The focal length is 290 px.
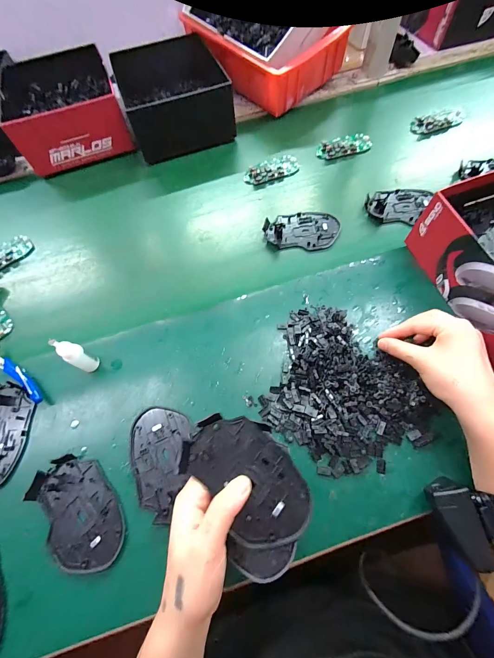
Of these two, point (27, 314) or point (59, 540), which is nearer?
point (59, 540)

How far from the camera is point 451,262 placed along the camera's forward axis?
34.9 cm

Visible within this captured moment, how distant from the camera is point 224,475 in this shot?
246 millimetres

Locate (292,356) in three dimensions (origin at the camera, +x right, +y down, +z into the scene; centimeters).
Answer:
(5.6, 3.3, 35.3)

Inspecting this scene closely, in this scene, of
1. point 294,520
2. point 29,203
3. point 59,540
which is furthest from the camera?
point 29,203

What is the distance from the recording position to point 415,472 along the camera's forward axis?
11.86 inches

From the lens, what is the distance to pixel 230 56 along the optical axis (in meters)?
0.544

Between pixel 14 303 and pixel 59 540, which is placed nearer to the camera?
pixel 59 540

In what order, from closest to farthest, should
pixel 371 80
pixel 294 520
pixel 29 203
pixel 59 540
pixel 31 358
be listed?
pixel 294 520 → pixel 59 540 → pixel 31 358 → pixel 29 203 → pixel 371 80

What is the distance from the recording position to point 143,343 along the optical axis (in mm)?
374

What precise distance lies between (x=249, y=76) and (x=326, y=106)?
185mm

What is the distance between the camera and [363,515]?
0.291m

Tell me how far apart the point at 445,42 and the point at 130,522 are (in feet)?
3.419

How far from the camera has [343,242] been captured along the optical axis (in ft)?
1.423

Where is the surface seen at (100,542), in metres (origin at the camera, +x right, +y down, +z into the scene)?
(-0.148, 0.216, 0.290)

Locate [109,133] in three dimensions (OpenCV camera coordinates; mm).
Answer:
(-247, -353, 518)

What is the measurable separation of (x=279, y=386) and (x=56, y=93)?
0.748 metres

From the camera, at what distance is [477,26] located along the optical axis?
618 mm

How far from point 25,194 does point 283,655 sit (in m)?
0.774

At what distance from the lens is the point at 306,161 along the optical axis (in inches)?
20.26

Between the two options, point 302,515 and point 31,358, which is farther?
point 31,358

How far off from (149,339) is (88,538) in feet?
0.712

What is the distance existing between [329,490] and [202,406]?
0.165m
